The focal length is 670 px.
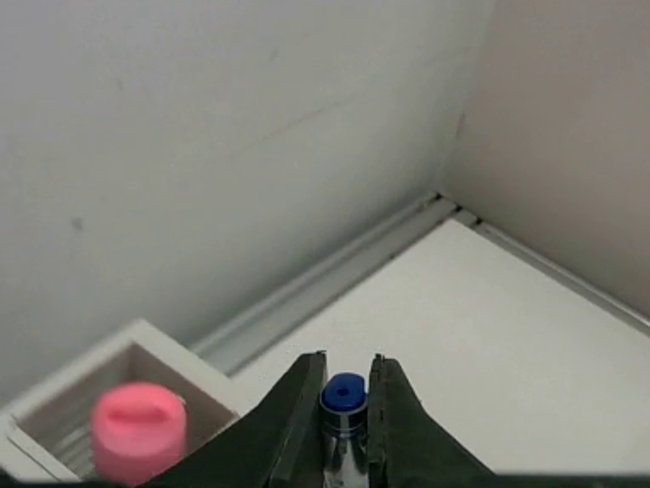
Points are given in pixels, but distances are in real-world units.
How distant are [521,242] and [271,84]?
0.433 m

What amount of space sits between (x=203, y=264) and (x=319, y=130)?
15.3 cm

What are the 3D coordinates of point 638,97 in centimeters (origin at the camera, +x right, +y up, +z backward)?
(31.8, 14.9, -66.4)

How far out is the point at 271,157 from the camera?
55.2 cm

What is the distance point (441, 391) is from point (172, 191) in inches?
10.56

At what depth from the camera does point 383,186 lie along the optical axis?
29.05 inches

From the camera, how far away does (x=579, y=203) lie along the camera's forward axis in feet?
2.464

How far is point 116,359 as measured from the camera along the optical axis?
0.362 metres

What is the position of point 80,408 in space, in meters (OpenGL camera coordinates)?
(-0.125, -0.085, -0.346)

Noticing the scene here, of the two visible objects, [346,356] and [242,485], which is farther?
[346,356]

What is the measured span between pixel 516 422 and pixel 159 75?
0.377 m

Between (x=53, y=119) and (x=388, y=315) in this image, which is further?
(x=388, y=315)

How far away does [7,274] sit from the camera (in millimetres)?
403

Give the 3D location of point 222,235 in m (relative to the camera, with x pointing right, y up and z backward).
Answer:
(-0.082, 0.006, -0.550)

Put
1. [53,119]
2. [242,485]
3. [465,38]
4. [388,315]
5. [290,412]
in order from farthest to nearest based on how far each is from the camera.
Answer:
[465,38] > [388,315] > [53,119] > [290,412] > [242,485]

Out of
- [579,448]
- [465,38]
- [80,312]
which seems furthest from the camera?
[465,38]

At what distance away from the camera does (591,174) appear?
0.728 m

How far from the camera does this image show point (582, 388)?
0.581 m

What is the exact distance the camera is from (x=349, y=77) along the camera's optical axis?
0.581 m

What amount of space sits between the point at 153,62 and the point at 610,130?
49.4cm

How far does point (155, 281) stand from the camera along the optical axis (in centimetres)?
51.1

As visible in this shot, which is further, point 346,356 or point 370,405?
point 346,356

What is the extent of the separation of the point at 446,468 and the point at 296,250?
1.896ft
